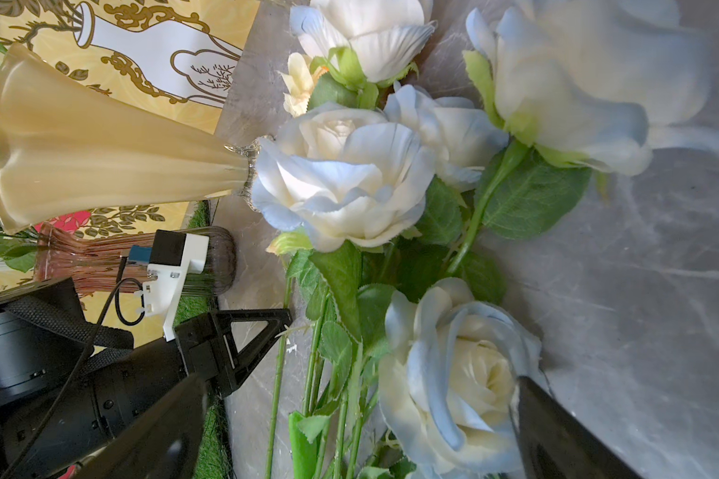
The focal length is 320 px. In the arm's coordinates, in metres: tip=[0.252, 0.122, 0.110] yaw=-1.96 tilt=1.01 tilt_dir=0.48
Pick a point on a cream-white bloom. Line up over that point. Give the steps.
Cream-white bloom: pixel (601, 65)
Going straight down, the gripper lands at: (440, 361)
Error right in the picture ~ 0.052 m
Error up in the picture ~ 0.096 m
Picture right, in the arm's axes = (cos(yaw), sin(yaw)) = (cos(-1.96), sin(-1.96)) = (-0.379, -0.925)
Picture up, in the arm's axes = (-sin(yaw), cos(yaw)) = (0.925, -0.379)
Move = error right * picture right + error up * picture up = 0.052 * (-0.379, -0.925) + 0.096 * (0.925, -0.379) = (0.069, -0.084) m
Target = tip + move = (0.252, 0.122) + (0.069, -0.084) = (0.321, 0.038) m
Length of the move = sqrt(0.069**2 + (-0.084)**2) = 0.109 m
Lined up before the move (within 0.02 m)? 0.109 >= 0.02, so no
